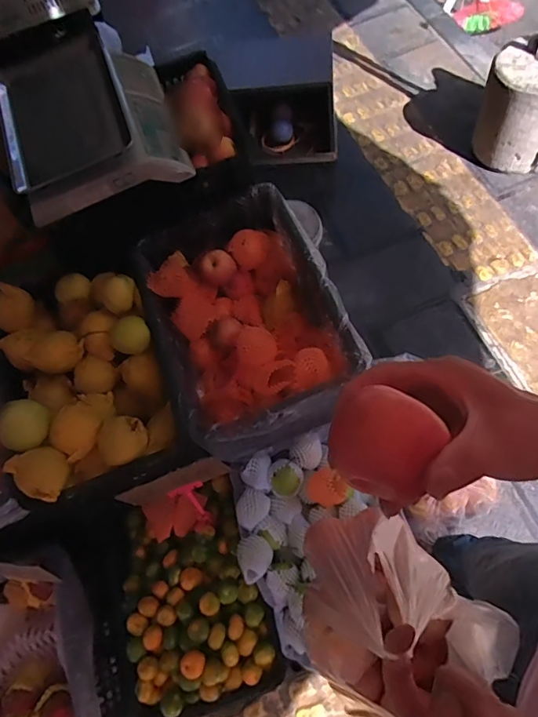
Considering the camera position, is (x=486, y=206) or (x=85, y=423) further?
(x=486, y=206)

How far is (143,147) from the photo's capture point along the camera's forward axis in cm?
89.9

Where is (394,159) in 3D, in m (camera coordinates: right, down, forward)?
(0.522, -0.825, 1.947)

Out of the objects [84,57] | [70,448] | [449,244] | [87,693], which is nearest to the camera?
[70,448]

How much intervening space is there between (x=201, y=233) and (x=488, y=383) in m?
0.92

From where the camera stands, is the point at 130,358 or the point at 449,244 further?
the point at 449,244

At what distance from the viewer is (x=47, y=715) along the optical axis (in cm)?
105.9

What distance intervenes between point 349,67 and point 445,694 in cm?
255.4

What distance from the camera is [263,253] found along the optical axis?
107.8cm

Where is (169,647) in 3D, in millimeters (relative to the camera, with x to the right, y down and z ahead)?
(-221, 640, 1039)

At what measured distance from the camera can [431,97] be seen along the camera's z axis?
2086mm

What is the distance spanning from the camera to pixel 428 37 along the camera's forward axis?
7.439 feet

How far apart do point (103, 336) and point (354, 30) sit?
7.341 feet

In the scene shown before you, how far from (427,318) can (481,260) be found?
0.30 metres

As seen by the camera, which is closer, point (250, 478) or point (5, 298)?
point (5, 298)

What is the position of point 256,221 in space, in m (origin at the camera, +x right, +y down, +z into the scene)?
(-0.029, -0.324, 1.110)

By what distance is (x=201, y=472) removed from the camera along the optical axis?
1073 mm

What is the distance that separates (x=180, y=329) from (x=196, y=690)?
778 millimetres

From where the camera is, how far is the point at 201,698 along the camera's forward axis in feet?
3.30

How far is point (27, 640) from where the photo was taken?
47.35 inches

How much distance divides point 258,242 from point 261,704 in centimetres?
119.2

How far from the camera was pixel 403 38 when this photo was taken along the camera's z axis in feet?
7.42

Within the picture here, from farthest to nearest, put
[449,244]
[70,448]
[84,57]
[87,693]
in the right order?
[449,244] > [87,693] > [84,57] > [70,448]
